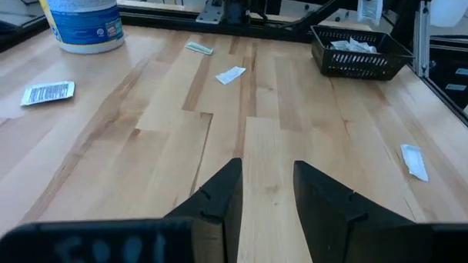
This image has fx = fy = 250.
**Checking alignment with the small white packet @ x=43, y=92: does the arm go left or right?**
left

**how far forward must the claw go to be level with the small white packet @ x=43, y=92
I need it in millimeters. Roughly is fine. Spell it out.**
two hundred twenty-three millimetres

